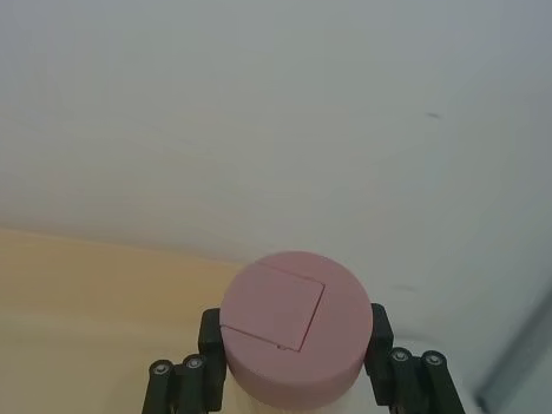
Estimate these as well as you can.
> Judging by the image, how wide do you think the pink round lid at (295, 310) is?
5 centimetres
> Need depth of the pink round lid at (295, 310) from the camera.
16 centimetres
